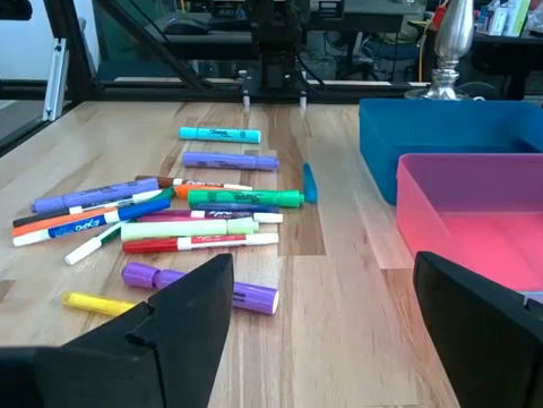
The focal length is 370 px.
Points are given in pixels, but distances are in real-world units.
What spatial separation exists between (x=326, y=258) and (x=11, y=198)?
0.34 meters

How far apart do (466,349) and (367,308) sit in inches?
8.02

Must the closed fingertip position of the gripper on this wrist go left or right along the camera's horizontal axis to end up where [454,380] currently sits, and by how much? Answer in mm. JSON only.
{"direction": "right", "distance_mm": 25}

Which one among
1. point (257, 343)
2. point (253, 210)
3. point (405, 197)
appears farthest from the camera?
point (253, 210)

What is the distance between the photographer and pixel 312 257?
32.4cm

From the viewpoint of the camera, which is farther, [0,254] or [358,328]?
[0,254]

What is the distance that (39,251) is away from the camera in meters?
0.34

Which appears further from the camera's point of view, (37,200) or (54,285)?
(37,200)

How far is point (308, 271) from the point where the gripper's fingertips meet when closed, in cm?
20.6

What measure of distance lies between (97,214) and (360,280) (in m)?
0.26

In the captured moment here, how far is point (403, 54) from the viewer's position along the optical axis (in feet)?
10.77

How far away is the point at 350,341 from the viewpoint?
0.25 meters

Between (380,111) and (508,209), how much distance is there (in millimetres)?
216

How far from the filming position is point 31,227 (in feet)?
1.14

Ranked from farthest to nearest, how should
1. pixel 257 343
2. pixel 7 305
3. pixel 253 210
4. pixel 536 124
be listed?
pixel 536 124 > pixel 253 210 > pixel 7 305 > pixel 257 343

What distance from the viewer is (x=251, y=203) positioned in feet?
1.26

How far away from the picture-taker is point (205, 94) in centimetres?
71.0

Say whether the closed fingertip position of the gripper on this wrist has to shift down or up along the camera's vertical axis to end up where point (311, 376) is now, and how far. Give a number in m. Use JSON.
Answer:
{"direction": "down", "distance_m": 0.090}

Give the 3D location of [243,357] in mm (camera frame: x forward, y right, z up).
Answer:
(240, -18, -100)

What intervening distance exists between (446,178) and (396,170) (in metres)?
0.05

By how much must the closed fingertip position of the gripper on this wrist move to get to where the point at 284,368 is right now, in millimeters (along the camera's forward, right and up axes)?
(124, -9, -86)

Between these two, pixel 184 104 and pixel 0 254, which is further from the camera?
pixel 184 104

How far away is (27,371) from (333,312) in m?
0.25

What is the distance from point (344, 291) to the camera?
0.29 meters

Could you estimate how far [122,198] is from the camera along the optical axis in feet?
1.29

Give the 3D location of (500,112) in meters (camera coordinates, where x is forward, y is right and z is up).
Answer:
(0.510, 0.335, 0.133)

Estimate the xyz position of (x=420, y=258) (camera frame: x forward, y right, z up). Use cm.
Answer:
(10.0, 4.2, -1.5)
